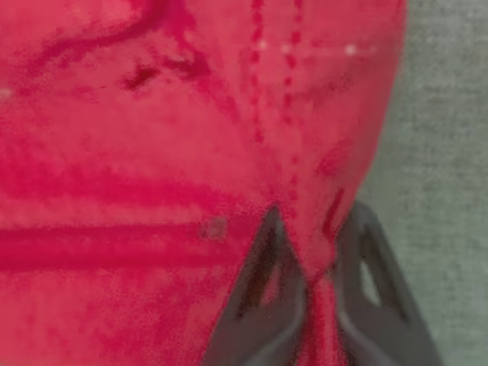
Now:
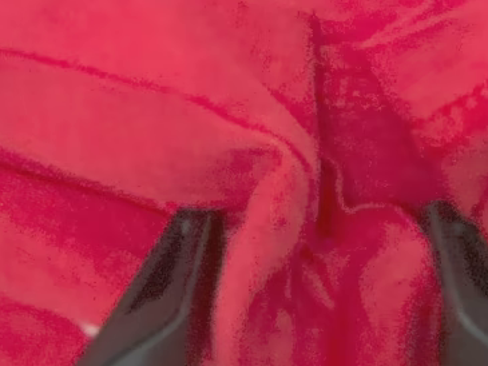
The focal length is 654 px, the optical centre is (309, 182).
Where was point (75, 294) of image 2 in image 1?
out of view
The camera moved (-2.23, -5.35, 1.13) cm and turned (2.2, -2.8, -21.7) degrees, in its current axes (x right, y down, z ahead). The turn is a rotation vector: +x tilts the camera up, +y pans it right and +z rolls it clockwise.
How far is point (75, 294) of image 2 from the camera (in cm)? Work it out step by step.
Same point in image 1: out of view, so can't triangulate
Depth by eye ≈ 10.8 cm
